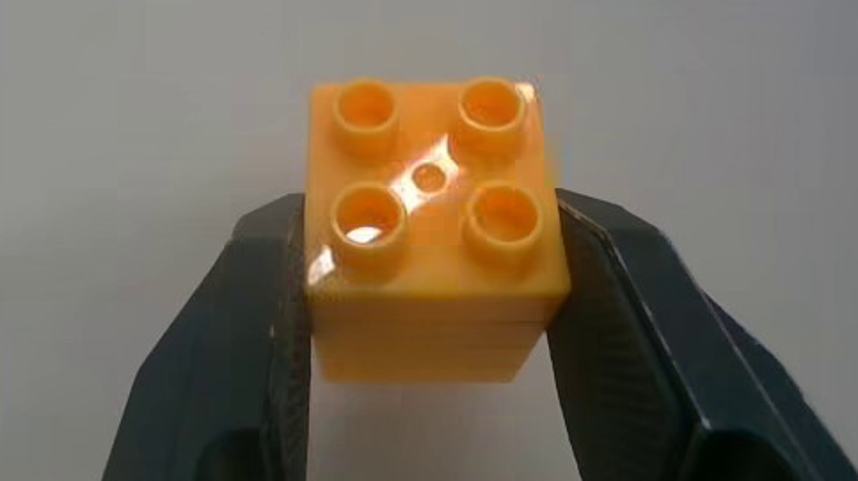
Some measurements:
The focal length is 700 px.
distance from camera to the orange brick at x=434, y=224: 3 inches
